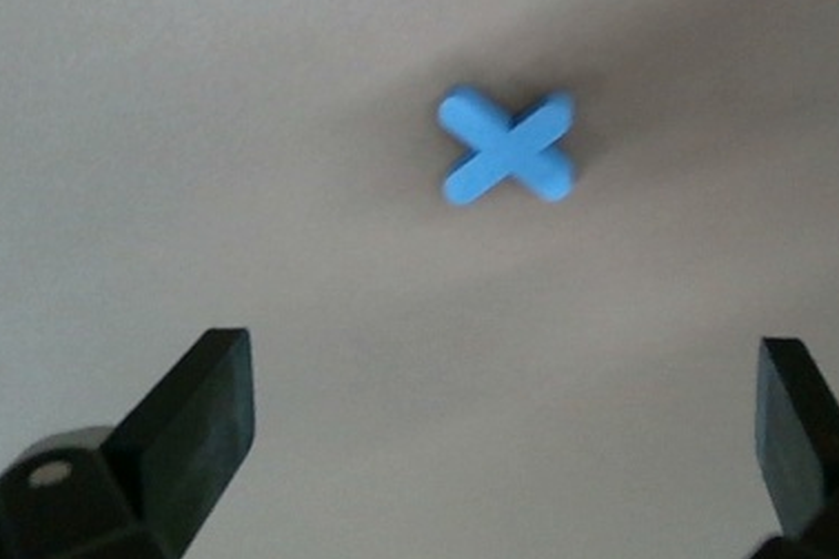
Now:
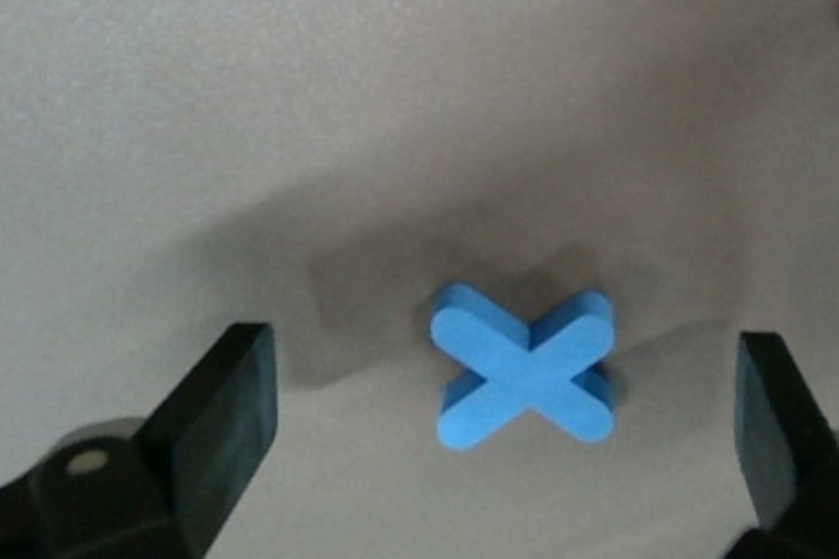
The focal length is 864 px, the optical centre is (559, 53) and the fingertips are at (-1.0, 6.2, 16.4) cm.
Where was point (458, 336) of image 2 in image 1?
[458, 121]
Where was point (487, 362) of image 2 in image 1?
[479, 139]
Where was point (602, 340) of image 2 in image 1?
[562, 123]
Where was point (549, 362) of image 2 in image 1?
[524, 139]
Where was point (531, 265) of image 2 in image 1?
[513, 71]
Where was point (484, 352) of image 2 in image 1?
[477, 132]
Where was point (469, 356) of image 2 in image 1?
[466, 135]
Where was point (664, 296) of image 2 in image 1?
[609, 94]
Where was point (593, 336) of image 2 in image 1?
[556, 120]
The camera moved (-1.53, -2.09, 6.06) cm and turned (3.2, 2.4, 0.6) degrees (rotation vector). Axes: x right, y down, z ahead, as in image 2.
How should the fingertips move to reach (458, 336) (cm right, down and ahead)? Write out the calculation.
Same point in image 1: (458, 121)
Lens distortion: small
Corrected for the turn = (458, 121) rotated by (-3.2, -2.4, -0.6) degrees = (421, 172)
Disparity in y = 172 - 336 = -164 px
Pixels from centre = 172 - 53 = 119 px
Depth = (focal length · move down - pixels from centre · move ahead) / disparity = (864 · (-2.09) - 119 · 6.06) / (-164) = (-1805.76 - 721.14) / (-164) = -2526.9 / (-164) = 15.4 cm
Right of the camera = (x - centre x) · depth / focal length = (458 - 559) · 15.4 / 864 = -1.8 cm
Down from the camera = (y - centre y) · depth / focal length = (336 - 53) · 15.4 / 864 = 5.0 cm
Offset = (right, down, depth) - fingertips = (-1.8, 5.0, 15.4) - (-1.0, 6.2, 16.4) = (-0.8, -1.2, -1.0) cm
Between the fingers? maybe
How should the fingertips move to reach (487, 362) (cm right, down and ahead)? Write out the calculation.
Same point in image 1: (479, 139)
Lens distortion: small
Corrected for the turn = (479, 139) rotated by (-3.2, -2.4, -0.6) degrees = (443, 190)
Disparity in y = 190 - 362 = -172 px
Pixels from centre = 190 - 53 = 137 px
Depth = (focal length · move down - pixels from centre · move ahead) / disparity = (864 · (-2.09) - 137 · 6.06) / (-172) = (-1805.76 - 830.22) / (-172) = -2635.98 / (-172) = 15.3 cm
Right of the camera = (x - centre x) · depth / focal length = (487 - 559) · 15.3 / 864 = -1.3 cm
Down from the camera = (y - centre y) · depth / focal length = (362 - 53) · 15.3 / 864 = 5.5 cm
Offset = (right, down, depth) - fingertips = (-1.3, 5.5, 15.3) - (-1.0, 6.2, 16.4) = (-0.3, -0.7, -1.1) cm
Between the fingers? yes
